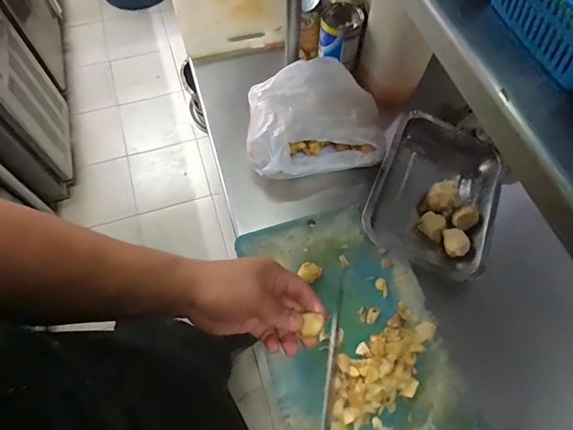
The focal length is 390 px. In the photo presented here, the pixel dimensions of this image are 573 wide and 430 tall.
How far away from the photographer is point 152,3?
1832 mm

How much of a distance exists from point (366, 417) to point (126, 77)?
167.2cm

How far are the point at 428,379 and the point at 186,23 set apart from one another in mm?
770

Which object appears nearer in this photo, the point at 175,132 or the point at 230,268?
the point at 230,268

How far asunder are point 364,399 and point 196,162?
126.3 cm

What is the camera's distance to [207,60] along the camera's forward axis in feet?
2.500

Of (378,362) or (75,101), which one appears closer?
(378,362)

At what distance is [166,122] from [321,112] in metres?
1.171

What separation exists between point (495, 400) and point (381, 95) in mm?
504

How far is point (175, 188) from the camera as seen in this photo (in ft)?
4.988

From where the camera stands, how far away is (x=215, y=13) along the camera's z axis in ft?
2.628

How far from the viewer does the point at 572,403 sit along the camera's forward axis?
0.448 metres

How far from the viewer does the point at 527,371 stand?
1.578 ft

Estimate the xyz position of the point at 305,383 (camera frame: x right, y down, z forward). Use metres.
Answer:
(0.024, 0.213, 0.492)

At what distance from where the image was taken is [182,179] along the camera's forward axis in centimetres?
153.9

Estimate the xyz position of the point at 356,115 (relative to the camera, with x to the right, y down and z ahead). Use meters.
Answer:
(0.114, -0.161, 0.628)

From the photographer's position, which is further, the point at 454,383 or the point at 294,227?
the point at 294,227

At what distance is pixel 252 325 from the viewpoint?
1.360 ft

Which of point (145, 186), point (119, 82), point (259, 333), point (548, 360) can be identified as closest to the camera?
point (259, 333)

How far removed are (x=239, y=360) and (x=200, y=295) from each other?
0.939 metres

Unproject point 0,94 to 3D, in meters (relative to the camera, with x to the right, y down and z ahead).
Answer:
(-0.752, -0.318, 1.024)

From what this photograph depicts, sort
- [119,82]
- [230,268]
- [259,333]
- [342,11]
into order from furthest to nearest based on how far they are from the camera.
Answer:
[119,82], [342,11], [259,333], [230,268]

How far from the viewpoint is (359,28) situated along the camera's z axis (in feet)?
2.168
